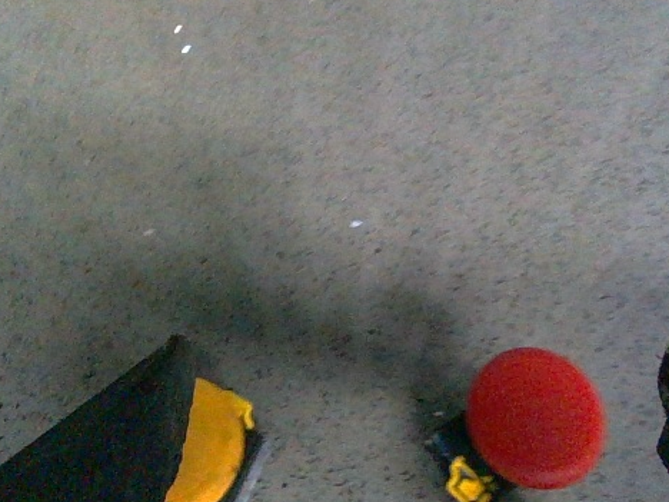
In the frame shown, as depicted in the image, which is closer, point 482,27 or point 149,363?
point 149,363

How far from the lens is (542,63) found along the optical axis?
0.333m

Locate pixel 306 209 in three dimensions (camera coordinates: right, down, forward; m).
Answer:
(-0.013, -0.020, 0.281)

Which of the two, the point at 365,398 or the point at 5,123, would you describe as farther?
the point at 5,123

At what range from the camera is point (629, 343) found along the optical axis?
9.41 inches

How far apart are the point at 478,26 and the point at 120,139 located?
0.224m

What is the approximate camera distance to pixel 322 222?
0.908ft

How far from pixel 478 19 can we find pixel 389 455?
0.273 meters

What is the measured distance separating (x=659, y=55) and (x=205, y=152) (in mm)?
280

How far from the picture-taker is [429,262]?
0.264 meters

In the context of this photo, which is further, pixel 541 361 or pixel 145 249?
pixel 145 249

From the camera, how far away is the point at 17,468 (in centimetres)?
7.1

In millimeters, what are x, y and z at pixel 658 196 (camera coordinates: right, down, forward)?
(166, -28, 280)

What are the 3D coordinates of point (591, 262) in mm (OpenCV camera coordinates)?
(121, 5, 261)

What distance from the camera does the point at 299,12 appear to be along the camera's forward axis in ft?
1.176

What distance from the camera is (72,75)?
0.332 m

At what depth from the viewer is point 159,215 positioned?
11.10 inches

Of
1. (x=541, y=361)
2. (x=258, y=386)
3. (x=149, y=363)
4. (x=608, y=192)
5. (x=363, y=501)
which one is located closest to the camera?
(x=149, y=363)

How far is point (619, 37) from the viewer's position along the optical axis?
346 mm

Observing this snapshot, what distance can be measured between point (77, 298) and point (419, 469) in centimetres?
16.4

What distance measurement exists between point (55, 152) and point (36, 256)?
6.3 cm

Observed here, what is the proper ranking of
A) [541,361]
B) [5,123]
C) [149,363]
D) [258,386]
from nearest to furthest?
[149,363], [541,361], [258,386], [5,123]

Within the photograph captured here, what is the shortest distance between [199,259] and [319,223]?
0.058 m
